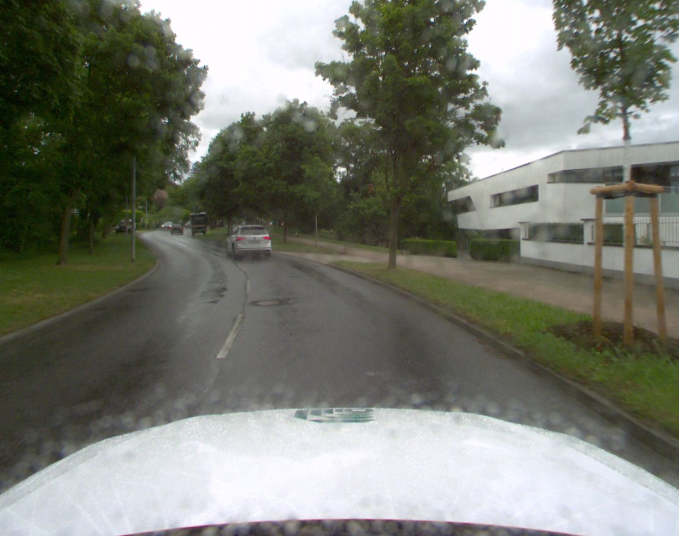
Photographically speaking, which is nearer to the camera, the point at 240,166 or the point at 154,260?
the point at 154,260

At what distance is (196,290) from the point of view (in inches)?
481

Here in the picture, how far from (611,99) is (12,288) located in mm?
12148

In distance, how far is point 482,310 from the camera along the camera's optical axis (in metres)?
7.73

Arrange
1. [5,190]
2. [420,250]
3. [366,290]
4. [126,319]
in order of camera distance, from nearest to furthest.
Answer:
[126,319]
[366,290]
[5,190]
[420,250]

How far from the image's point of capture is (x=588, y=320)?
240 inches

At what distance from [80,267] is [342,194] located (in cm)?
4581

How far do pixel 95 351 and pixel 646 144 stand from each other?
31.4m

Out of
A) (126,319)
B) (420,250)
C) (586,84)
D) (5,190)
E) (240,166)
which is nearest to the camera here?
(586,84)

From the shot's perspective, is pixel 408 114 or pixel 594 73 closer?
pixel 594 73

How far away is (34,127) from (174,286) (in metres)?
7.69

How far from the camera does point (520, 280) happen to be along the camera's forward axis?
14064 millimetres

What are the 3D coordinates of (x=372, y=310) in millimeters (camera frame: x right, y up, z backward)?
(571, -735, -8886)

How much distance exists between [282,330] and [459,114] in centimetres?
1183

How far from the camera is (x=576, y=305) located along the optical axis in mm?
9421

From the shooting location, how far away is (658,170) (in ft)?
103

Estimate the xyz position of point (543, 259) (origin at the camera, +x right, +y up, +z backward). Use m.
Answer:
(8.09, 0.40, -19.60)

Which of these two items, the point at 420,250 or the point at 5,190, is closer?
the point at 5,190

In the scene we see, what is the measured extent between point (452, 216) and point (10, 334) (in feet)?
189

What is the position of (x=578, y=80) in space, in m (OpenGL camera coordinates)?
(2.75, 2.15, -5.52)

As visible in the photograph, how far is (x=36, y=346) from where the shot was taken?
675 centimetres

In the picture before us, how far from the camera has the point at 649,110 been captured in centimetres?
530

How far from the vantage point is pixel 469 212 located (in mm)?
49951
